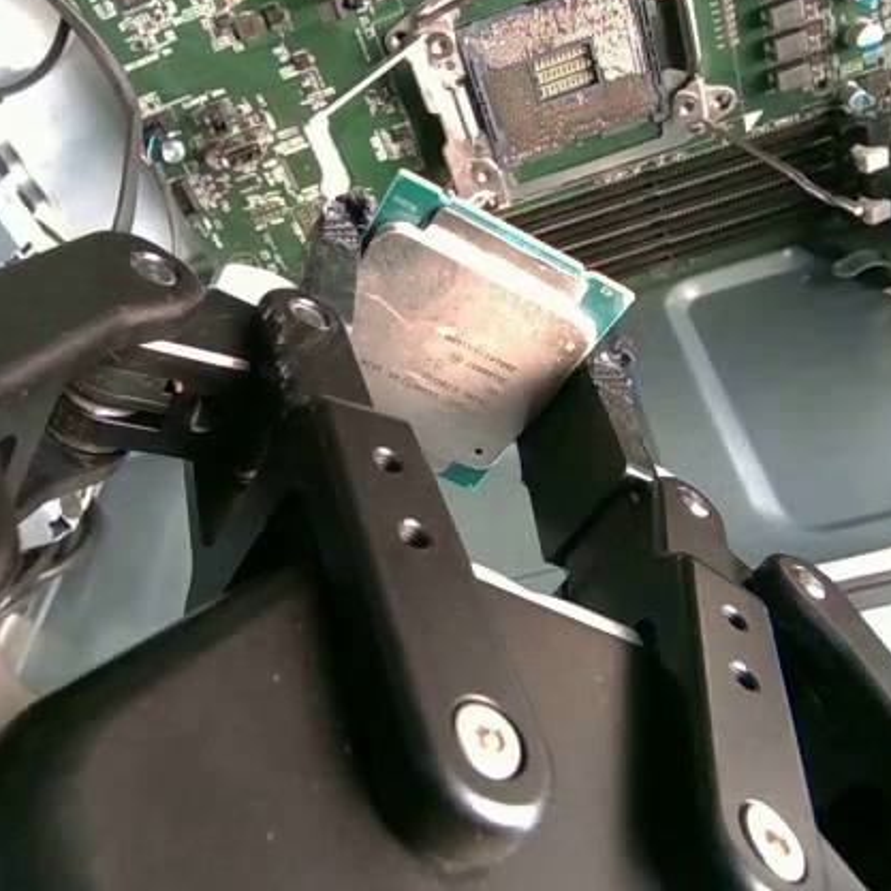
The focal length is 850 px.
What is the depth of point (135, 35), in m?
0.273
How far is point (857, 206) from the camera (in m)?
0.288
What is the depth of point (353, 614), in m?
0.073
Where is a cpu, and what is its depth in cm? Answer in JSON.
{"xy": [469, 347], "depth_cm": 14.4}
